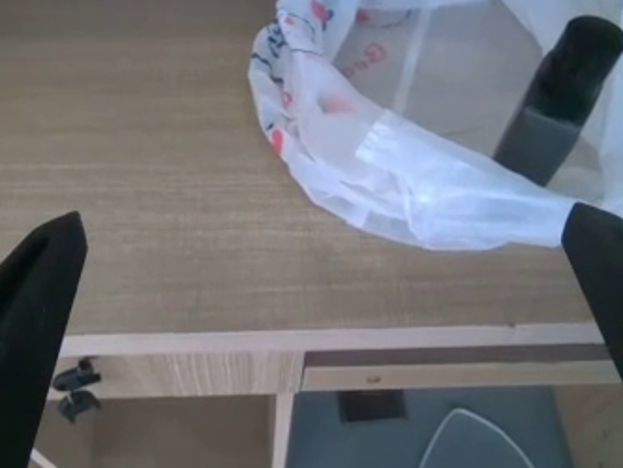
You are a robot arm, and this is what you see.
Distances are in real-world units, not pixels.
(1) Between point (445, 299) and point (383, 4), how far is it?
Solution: Roughly 27.8 cm
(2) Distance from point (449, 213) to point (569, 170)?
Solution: Roughly 10.0 cm
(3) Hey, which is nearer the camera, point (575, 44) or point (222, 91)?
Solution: Point (575, 44)
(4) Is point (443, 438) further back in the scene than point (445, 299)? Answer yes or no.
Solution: Yes
